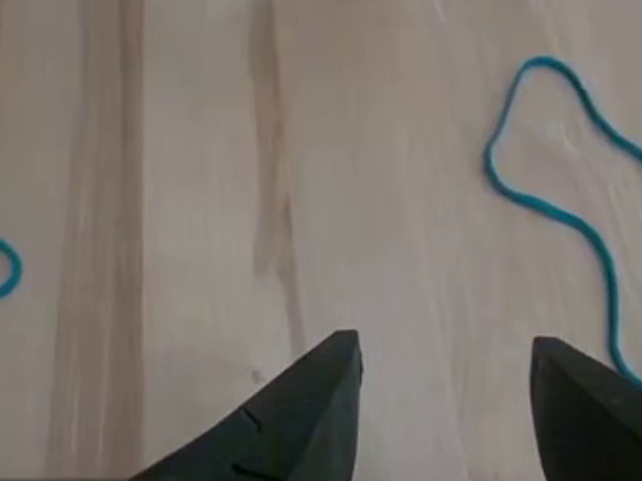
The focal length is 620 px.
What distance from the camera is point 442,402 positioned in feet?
0.625

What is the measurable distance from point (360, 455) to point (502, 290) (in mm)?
74

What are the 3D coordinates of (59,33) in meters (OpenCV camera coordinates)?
(-0.091, -0.073, 0.228)

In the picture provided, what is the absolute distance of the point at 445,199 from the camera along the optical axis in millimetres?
220

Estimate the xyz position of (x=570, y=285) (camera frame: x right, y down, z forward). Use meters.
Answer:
(0.090, 0.016, 0.212)

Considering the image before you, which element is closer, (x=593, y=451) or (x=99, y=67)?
(x=593, y=451)

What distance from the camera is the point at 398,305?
202mm

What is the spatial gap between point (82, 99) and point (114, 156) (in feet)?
0.080

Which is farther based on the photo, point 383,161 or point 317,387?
point 383,161

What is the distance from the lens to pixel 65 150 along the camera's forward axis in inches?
8.30

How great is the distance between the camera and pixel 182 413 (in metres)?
0.182

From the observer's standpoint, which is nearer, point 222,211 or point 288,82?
point 222,211

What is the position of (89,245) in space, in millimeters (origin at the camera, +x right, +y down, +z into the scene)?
(-71, 2, 199)

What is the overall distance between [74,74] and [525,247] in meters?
0.169

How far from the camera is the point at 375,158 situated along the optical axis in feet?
0.732

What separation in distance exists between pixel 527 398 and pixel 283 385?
0.138 m

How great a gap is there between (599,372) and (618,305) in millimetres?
143

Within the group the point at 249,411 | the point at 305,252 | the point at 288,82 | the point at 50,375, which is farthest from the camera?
the point at 288,82

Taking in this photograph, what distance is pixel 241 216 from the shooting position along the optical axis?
0.208 m

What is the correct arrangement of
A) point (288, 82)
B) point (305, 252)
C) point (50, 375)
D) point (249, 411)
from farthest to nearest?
point (288, 82)
point (305, 252)
point (50, 375)
point (249, 411)

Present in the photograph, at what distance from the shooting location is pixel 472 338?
0.200m

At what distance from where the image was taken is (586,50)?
256mm

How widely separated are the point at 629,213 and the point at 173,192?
0.554 ft
